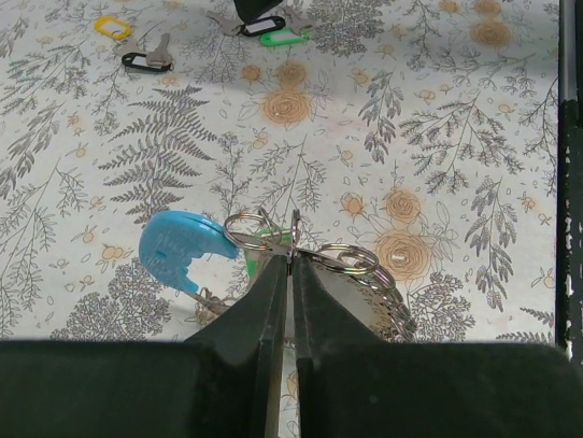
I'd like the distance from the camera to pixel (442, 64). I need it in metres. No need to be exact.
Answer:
0.39
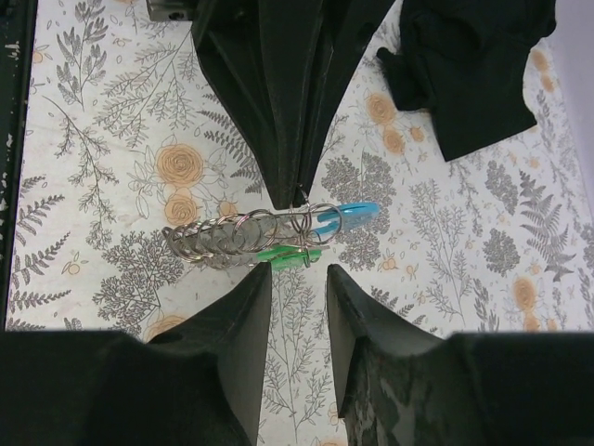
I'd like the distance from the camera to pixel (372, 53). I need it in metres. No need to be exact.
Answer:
0.43
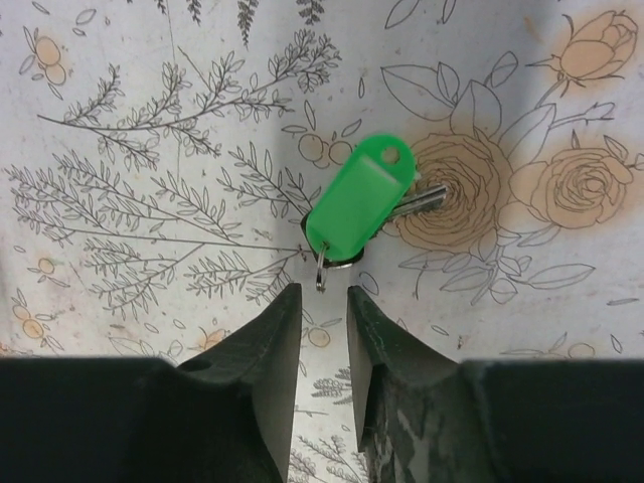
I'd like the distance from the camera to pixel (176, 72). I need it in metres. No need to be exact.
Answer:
0.14
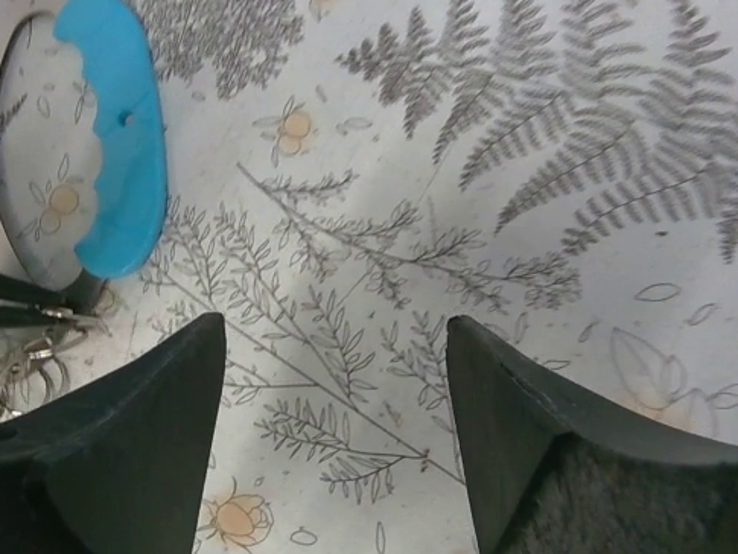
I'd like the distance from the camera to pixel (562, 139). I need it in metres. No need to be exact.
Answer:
0.19
